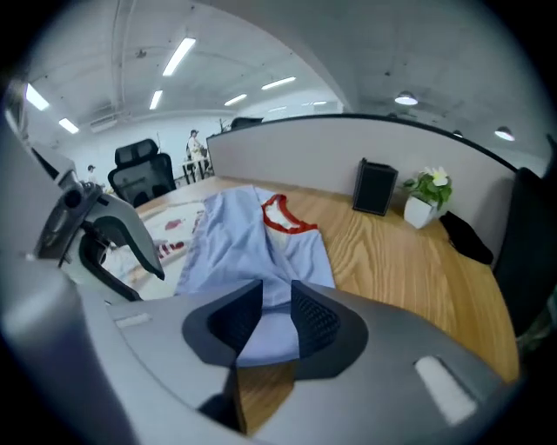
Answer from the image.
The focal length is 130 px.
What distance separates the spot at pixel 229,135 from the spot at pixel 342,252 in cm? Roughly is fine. around 70cm
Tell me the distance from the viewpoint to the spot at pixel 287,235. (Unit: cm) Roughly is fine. around 25cm
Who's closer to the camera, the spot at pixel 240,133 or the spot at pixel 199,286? the spot at pixel 199,286
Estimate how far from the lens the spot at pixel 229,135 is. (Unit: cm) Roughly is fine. around 58cm
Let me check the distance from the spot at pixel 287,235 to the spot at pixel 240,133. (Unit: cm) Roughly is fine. around 55cm
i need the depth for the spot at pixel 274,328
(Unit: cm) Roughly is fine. around 12cm
